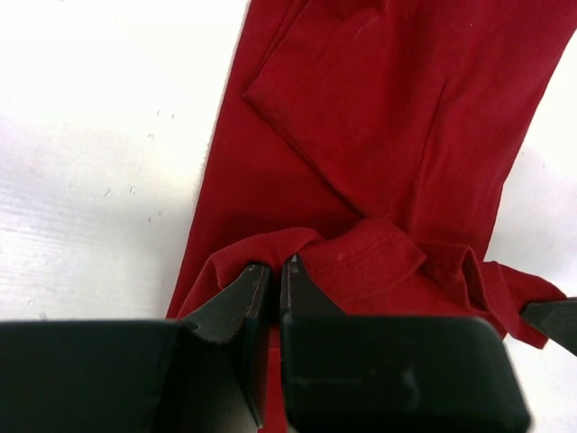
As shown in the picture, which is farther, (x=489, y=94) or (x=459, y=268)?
(x=489, y=94)

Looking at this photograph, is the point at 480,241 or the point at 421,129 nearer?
the point at 421,129

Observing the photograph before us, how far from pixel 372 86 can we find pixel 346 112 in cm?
2.5

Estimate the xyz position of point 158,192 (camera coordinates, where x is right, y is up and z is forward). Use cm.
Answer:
(-7.3, 1.6, 19.4)

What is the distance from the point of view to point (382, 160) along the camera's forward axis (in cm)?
22.8

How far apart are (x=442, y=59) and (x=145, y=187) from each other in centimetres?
19.1

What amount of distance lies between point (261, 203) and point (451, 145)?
0.141 m

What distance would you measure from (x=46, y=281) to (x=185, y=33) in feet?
0.489

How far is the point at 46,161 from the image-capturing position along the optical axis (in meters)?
0.173

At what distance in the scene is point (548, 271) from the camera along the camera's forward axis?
0.333 metres

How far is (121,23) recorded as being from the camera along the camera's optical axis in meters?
0.173

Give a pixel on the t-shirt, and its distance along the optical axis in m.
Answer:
(361,135), 0.222 m

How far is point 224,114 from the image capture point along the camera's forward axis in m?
0.197

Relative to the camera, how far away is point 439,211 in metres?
0.254

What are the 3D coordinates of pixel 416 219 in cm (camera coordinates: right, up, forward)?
(8.8, 0.1, 24.6)

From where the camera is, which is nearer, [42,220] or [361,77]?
[42,220]

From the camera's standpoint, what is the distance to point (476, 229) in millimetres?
272

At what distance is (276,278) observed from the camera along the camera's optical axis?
0.427 ft
